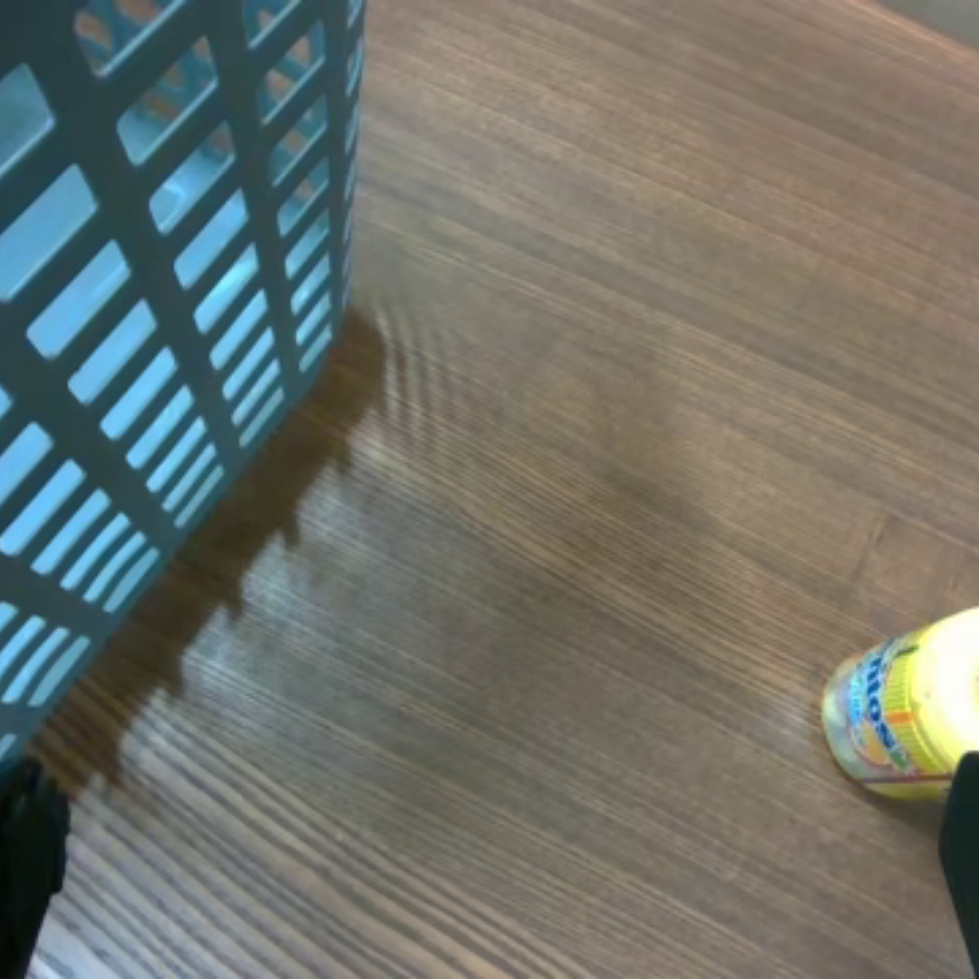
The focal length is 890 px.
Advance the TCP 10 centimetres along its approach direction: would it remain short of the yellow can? yes
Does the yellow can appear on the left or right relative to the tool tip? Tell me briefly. Going by the photo, right.
